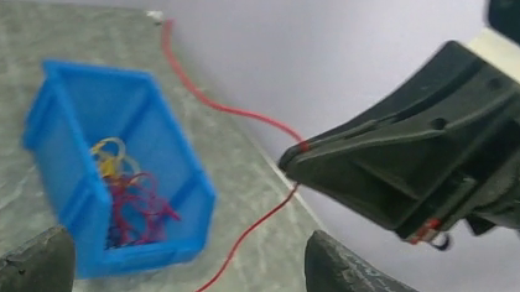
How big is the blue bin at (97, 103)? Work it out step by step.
Physical span ≈ 25.6 cm
Opposite edges: (76, 63), (159, 266)
Span in pixels = √((159 − 76)² + (266 − 63)²) = 219 px
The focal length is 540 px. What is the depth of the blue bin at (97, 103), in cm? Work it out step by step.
Depth = focal length × physical span / span in pixels = 540 × 25.6 / 219 = 63.1 cm
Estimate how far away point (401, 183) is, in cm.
28.7
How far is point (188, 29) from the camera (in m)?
1.075
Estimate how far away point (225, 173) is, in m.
0.852
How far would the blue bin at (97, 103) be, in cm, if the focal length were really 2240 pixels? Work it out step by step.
Depth = focal length × physical span / span in pixels = 2240 × 25.6 / 219 = 261.8 cm
